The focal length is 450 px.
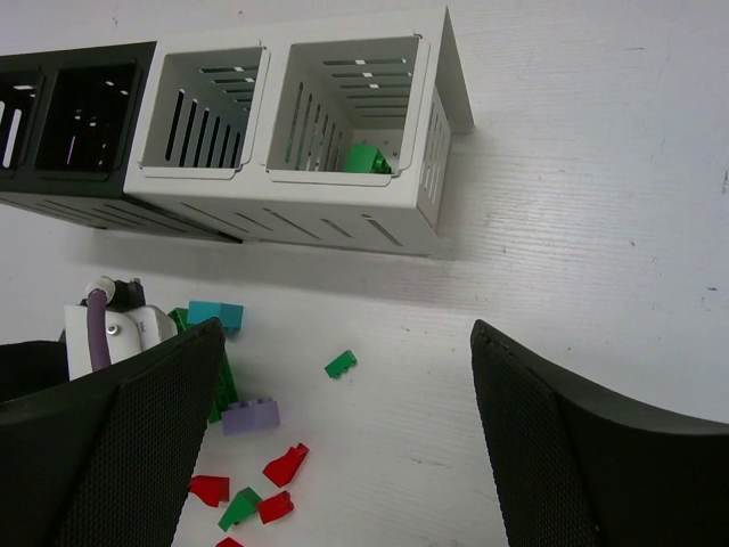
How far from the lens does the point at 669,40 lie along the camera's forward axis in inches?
11.93

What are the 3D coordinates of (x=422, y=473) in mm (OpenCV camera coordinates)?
(41, 138, 317)

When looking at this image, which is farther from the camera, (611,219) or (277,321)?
(277,321)

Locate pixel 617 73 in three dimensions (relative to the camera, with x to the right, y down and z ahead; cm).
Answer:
(17.8, -14.6, 31.1)

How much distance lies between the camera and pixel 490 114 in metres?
0.337

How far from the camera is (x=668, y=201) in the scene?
289 mm

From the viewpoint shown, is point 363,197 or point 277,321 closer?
point 363,197

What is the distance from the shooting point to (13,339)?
0.481 metres

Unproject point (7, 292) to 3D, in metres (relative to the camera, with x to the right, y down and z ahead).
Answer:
(-0.401, 0.013, 0.494)

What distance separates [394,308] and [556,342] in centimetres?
11.6

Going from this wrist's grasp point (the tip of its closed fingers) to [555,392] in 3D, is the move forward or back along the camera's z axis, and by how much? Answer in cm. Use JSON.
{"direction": "back", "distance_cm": 6.2}

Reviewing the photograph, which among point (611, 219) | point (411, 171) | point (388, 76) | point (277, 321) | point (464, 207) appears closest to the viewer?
point (411, 171)

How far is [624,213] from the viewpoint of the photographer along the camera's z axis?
11.68 inches

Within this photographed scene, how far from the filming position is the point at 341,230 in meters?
0.285

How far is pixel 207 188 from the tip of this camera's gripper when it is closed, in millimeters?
148

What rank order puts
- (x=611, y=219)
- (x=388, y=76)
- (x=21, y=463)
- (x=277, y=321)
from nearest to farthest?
(x=21, y=463) → (x=388, y=76) → (x=611, y=219) → (x=277, y=321)

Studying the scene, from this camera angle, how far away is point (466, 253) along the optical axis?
329mm

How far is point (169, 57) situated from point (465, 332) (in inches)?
10.60

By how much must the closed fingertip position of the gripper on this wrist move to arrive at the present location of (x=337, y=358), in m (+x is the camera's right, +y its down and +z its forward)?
(-0.015, 0.044, 0.195)

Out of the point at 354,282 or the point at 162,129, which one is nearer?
the point at 162,129

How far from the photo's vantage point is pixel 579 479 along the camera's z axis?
0.074 m

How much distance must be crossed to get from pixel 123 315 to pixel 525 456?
19.1 cm

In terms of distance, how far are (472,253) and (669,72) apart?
17.9 centimetres

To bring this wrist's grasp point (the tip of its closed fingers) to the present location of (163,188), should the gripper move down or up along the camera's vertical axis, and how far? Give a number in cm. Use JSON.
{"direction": "up", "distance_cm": 7.1}

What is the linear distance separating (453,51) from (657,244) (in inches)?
7.08

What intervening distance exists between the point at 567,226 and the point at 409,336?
5.37 inches

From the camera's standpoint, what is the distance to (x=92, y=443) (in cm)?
7.8
